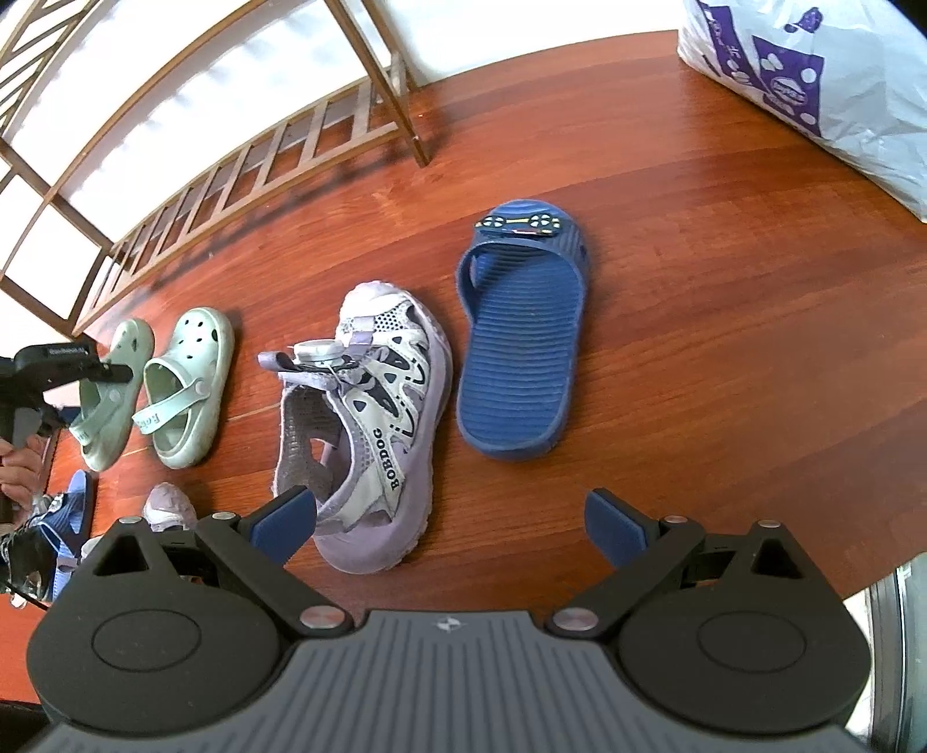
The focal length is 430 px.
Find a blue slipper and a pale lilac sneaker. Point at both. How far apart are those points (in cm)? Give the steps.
Blue slipper: pixel (522, 273), depth ≈ 28.6 cm
Pale lilac sneaker: pixel (371, 390), depth ≈ 24.4 cm
Difference in the image plane ≈ 12.4 cm
Depth difference = 28.6 - 24.4 = 4.2 cm
Distance = √(difference in the image plane² + depth difference²) = √(12.4² + 4.2²) = 13.1 cm
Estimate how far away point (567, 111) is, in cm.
38.5
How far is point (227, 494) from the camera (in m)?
0.313
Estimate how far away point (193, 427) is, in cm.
32.1
